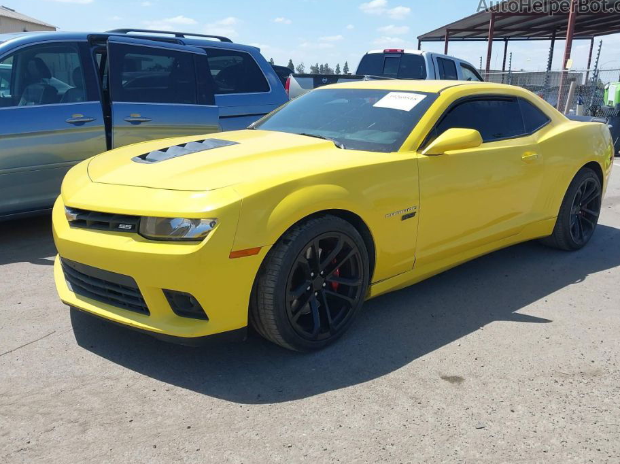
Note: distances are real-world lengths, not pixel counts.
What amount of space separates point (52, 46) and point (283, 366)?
3.75 meters

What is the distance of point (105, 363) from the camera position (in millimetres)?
2942

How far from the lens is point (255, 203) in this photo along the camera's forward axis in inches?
106

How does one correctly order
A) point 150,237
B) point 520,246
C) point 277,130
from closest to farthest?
point 150,237 < point 277,130 < point 520,246

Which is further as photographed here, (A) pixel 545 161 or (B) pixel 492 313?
(A) pixel 545 161

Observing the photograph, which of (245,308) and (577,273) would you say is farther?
(577,273)

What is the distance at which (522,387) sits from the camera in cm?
276

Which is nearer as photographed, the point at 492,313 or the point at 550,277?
the point at 492,313

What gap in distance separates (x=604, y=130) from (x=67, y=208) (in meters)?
4.63

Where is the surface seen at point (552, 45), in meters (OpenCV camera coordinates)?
(13.66, -10.48, 30.98)

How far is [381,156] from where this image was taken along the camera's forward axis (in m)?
3.31

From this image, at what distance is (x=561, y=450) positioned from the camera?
2.28 metres

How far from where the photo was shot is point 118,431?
240 centimetres

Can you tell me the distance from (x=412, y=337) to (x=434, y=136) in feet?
4.28

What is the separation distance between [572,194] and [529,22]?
24887mm

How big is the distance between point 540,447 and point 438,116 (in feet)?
7.04

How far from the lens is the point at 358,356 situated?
3.05m

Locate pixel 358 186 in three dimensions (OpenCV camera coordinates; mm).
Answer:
(271, -256, 3097)

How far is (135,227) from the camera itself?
274 centimetres

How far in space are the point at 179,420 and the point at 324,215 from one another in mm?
1236

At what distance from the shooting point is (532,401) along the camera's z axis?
2634 millimetres

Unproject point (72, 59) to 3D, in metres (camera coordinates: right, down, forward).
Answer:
(-2.14, -1.55, 5.09)

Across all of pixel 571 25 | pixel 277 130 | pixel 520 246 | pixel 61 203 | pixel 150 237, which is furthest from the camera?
pixel 571 25
